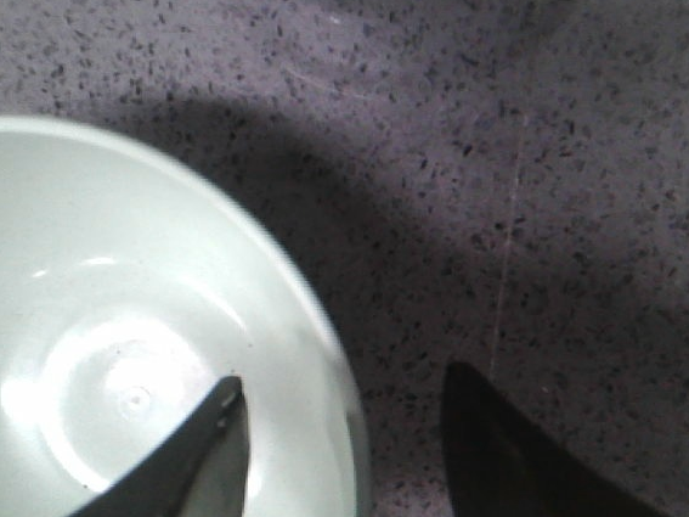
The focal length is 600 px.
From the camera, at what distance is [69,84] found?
6.48 inches

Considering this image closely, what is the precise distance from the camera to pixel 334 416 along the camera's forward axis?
0.358 ft

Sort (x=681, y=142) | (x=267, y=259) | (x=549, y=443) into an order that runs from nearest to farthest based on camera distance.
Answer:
(x=549, y=443), (x=267, y=259), (x=681, y=142)

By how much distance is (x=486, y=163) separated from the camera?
156mm

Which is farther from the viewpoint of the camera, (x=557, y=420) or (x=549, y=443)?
(x=557, y=420)

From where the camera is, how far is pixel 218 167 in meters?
0.16

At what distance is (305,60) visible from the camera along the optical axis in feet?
0.52

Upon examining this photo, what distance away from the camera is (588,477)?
0.248ft

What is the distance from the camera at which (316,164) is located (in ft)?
0.52

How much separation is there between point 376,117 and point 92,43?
0.08 meters

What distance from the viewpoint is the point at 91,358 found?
0.16m

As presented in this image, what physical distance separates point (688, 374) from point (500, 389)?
0.05m

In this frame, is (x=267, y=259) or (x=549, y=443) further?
(x=267, y=259)

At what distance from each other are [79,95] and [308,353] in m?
0.10

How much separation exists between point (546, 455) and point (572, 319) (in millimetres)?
82

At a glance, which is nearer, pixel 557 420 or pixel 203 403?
pixel 203 403

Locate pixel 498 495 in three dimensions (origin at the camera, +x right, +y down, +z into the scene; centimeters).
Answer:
(2.1, 3.2, 8.1)

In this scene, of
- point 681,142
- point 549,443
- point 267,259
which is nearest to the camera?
point 549,443

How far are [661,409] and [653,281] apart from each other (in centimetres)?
3.2

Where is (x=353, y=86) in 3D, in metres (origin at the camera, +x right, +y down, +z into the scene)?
(0.002, -0.045, 0.158)

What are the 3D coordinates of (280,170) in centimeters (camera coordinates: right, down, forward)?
(-1.7, -2.4, 16.0)

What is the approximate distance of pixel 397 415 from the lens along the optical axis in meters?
0.16

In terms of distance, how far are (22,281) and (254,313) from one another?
5.9cm
